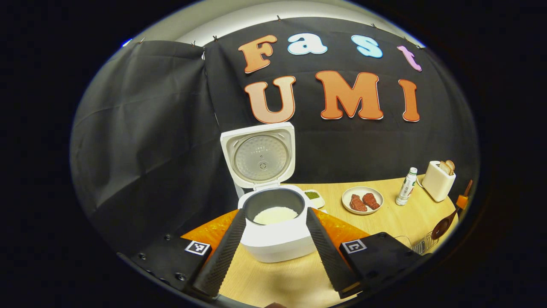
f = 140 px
Query: Tell me the distance from the camera to the spot at column 305, row 86. (in cm) Answer in JSON.
Result: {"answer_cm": 62.8}
Query: i need the depth for the spot at column 336, row 187
(in cm) Answer in JSON.
Result: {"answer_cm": 68.0}
Query: How far from the camera would you say the spot at column 273, row 146 is? (in cm) Answer in JSON.
Result: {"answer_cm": 44.5}
